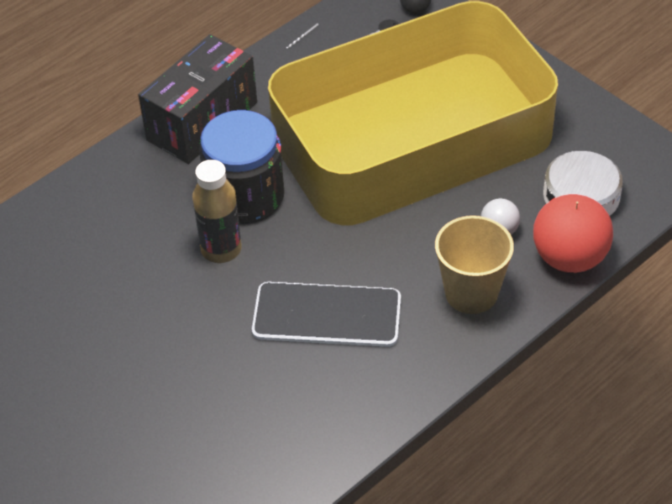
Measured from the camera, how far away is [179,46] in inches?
118.44

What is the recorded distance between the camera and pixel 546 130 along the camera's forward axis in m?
1.730

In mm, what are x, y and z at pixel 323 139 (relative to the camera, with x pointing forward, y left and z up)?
(1774, 14, 132)

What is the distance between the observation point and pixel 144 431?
152.5 centimetres

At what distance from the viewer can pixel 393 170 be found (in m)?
1.652

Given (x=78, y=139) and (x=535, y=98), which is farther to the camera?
(x=78, y=139)

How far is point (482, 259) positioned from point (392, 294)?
0.103 meters

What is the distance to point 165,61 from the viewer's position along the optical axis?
2981mm

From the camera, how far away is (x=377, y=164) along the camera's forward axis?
1.634 metres

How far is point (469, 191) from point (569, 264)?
0.567ft

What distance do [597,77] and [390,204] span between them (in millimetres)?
1330

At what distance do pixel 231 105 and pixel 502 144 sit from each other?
0.320 m

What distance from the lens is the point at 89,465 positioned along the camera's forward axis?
1.501 m

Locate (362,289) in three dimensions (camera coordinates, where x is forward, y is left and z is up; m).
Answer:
(1.622, -0.028, -0.040)

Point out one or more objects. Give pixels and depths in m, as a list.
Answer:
- phone (327, 314): 1.602 m
- ball (502, 213): 1.642 m

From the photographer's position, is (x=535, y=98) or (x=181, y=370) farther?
(x=535, y=98)

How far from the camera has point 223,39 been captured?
301.8cm
